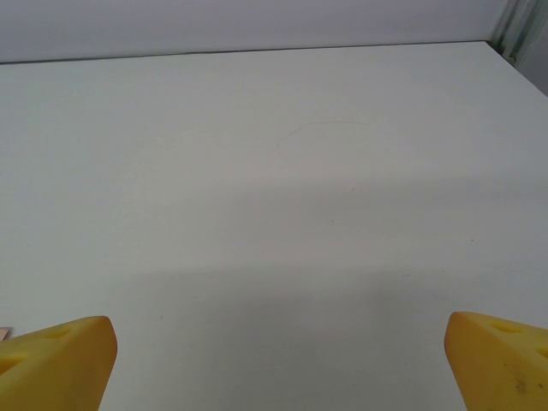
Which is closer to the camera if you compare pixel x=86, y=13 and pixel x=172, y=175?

pixel x=172, y=175

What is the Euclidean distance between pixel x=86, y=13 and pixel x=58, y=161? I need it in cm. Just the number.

19.9

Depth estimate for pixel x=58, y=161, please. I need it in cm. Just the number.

26.8

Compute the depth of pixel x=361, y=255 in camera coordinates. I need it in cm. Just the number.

20.5

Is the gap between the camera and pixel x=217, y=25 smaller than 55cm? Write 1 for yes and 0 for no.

1

